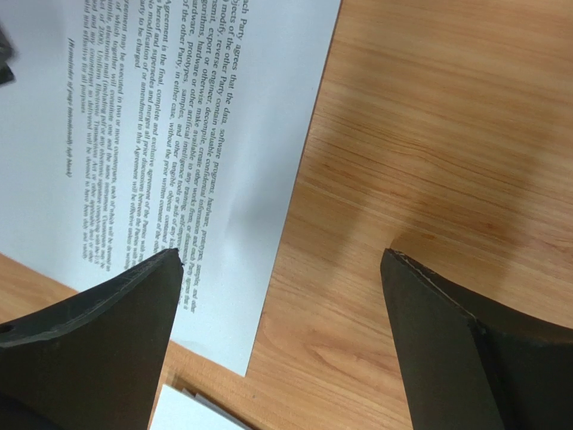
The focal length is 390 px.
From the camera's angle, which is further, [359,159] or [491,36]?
[359,159]

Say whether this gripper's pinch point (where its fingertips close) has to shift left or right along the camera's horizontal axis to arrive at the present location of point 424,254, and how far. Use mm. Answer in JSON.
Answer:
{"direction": "right", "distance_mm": 55}

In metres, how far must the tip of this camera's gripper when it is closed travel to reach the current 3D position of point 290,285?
0.027

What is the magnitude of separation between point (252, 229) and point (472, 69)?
103 millimetres

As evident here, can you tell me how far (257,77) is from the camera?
149 mm

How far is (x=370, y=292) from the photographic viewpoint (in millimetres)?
160

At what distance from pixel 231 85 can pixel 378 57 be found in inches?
2.27

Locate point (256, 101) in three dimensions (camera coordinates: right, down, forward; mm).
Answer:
(-12, -45, 152)

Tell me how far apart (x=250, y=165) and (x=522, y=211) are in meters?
0.102

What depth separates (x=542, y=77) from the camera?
0.118 metres

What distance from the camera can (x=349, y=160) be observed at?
14.7cm

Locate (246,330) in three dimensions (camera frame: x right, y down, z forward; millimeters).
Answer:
(-20, 57, 188)

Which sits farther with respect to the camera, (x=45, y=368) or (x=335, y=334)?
(x=335, y=334)

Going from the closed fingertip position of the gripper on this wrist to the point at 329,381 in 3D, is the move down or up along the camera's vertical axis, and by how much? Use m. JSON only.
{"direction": "down", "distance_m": 0.061}

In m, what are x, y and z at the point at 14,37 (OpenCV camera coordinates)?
(-0.134, -0.088, 0.186)

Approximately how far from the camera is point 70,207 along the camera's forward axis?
20.7 centimetres

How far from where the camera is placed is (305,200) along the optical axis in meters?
0.158

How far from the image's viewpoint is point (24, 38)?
0.184m

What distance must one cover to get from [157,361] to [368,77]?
119mm

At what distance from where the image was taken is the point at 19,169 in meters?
0.212

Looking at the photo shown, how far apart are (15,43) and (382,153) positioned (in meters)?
0.186

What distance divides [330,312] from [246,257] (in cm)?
4.5

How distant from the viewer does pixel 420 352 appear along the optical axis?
10.6 cm

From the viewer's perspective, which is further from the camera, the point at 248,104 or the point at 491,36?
the point at 248,104

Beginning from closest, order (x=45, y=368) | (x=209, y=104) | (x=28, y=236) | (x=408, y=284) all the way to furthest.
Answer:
(x=45, y=368) < (x=408, y=284) < (x=209, y=104) < (x=28, y=236)

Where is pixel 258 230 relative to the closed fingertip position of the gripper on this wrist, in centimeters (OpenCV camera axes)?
(-1.0, -1.0, 2.0)

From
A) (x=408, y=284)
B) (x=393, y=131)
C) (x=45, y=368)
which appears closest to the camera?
(x=45, y=368)
